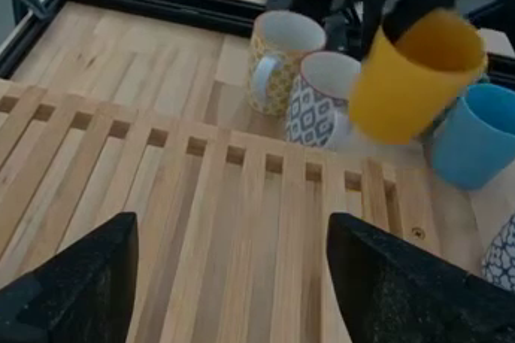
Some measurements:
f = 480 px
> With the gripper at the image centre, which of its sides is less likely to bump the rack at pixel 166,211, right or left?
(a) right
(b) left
(a)
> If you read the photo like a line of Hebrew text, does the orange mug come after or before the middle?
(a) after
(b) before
(b)
